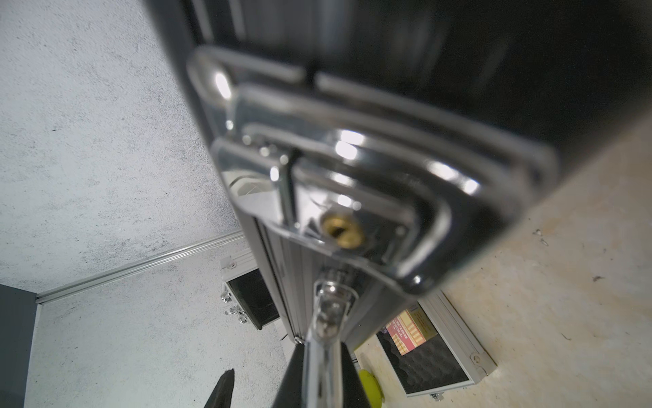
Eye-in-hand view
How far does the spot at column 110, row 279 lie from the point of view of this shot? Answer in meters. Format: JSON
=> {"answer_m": 0.806}
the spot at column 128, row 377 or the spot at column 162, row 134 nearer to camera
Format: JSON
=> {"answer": "spot at column 162, row 134"}
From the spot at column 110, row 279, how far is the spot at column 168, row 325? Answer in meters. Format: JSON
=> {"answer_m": 0.268}
